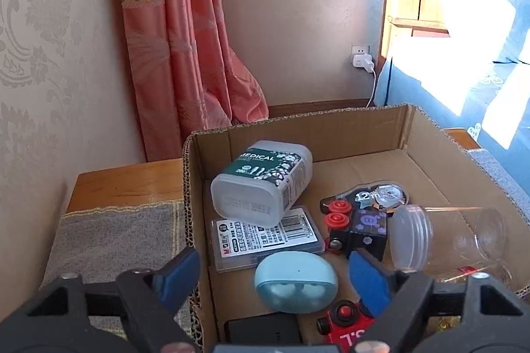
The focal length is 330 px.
Tell me how wide the pale blue round case at (294, 283) is. (Unit: inches) No need to be exact. -> My estimate is 2 in.
I need the actual distance from the pale blue round case at (294, 283) to the cardboard box at (356, 145), not the on-screen one. (Unit: inches) No need to be exact. -> My estimate is 8 in.
